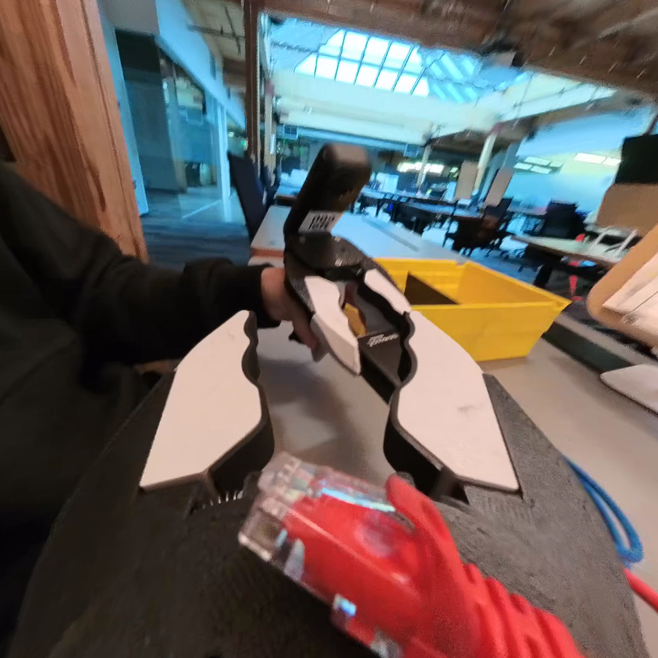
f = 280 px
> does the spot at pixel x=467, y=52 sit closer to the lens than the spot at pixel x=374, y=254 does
no
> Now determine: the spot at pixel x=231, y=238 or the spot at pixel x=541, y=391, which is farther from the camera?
the spot at pixel x=231, y=238
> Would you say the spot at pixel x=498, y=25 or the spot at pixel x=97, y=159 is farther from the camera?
the spot at pixel x=498, y=25
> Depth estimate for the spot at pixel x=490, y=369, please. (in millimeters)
412 millimeters
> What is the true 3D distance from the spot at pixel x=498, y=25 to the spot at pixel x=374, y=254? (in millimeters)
5951 millimeters
